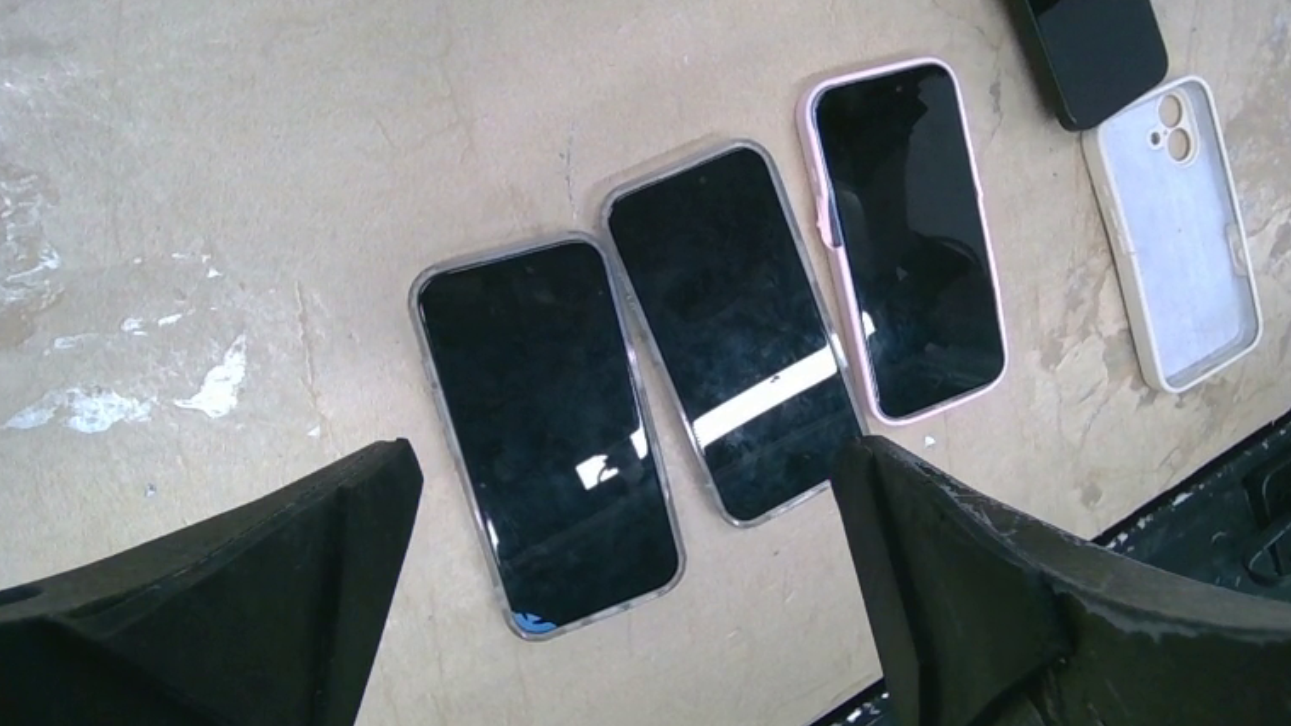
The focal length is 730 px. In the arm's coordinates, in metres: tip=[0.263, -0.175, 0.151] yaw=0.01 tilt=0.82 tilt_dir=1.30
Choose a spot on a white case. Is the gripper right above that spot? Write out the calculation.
White case: at (1174, 230)
Where the gripper would land: (546, 378)
Gap right in the picture ≈ 0.323 m
Gap up in the picture ≈ 0.066 m
Picture right, in the arm's axes = (cos(yaw), sin(yaw)) = (cos(0.01), sin(0.01)) = (1.000, 0.010)
Picture up, in the arm's axes = (-sin(yaw), cos(yaw)) = (-0.010, 1.000)
Move = gap right × picture right + gap up × picture up = 0.323 × (1.000, 0.010) + 0.066 × (-0.010, 1.000) = (0.322, 0.069) m
Goal = tip + move = (0.263, -0.175) + (0.322, 0.069) = (0.585, -0.106) m
Distance to move = √(0.322² + 0.069²) = 0.329 m
Lined up (within 0.02 m)? 0.329 ≥ 0.02, so no
